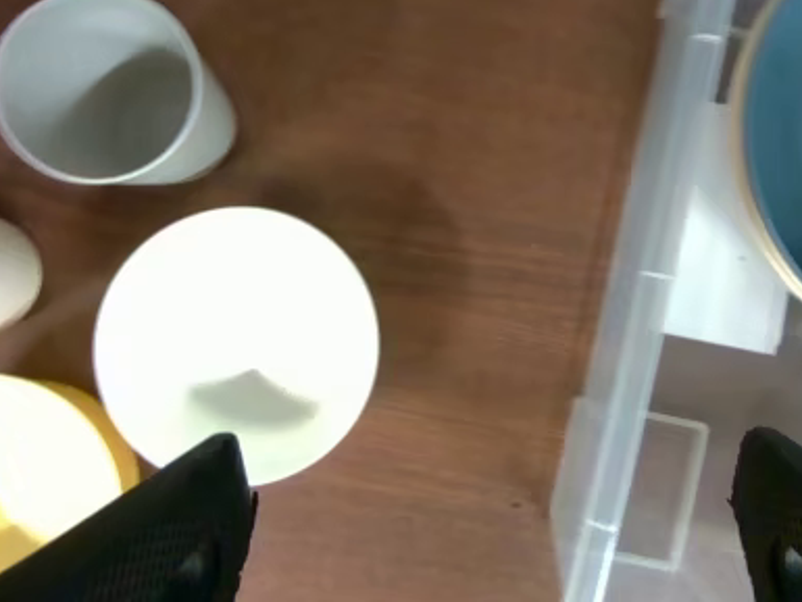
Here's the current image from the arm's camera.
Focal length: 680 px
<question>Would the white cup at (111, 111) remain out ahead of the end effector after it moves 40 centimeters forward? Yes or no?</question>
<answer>no</answer>
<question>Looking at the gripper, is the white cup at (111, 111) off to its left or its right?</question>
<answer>left</answer>
